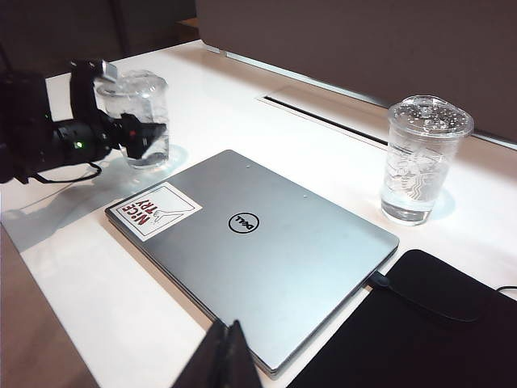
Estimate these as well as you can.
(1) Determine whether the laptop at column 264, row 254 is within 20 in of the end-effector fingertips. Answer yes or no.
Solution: yes
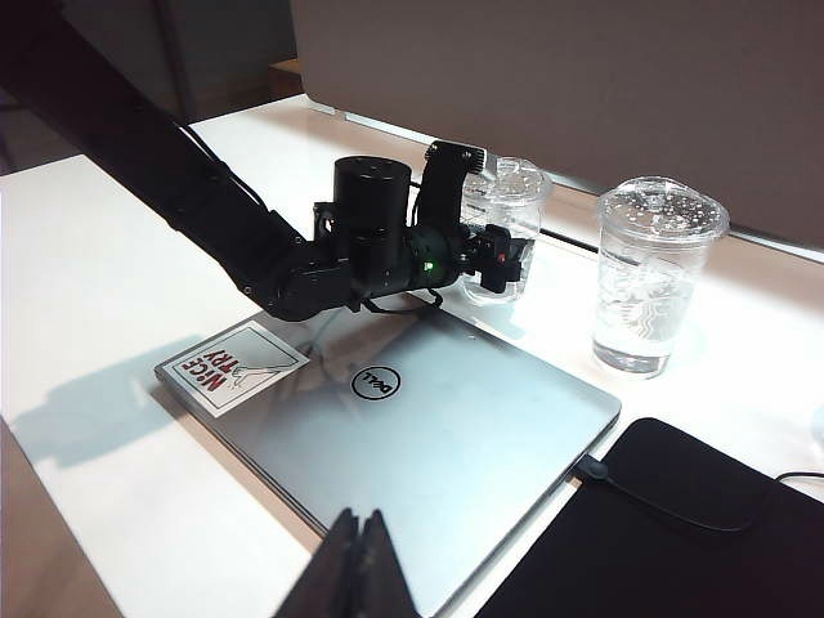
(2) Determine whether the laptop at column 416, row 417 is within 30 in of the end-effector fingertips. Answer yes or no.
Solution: yes
